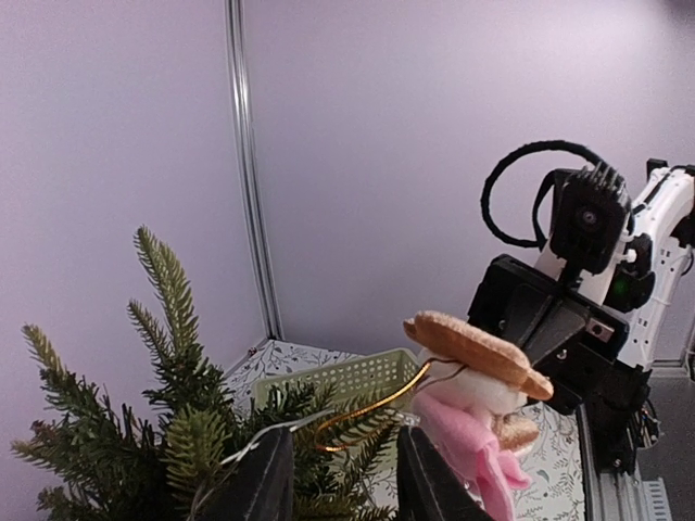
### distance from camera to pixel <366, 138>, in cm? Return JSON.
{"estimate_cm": 71.8}

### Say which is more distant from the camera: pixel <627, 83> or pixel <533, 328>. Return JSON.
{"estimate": "pixel <627, 83>"}

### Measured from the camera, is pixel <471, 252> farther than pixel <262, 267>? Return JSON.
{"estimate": false}

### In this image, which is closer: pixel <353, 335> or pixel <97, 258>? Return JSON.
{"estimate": "pixel <97, 258>"}

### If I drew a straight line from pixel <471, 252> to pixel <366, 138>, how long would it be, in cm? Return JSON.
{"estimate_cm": 31.0}

